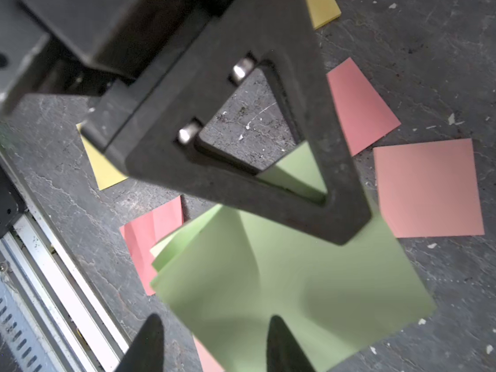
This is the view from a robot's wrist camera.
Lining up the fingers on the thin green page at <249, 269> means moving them 1.1 centimeters right and 0.7 centimeters up.
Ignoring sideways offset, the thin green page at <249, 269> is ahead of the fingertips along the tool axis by 1.6 centimeters.
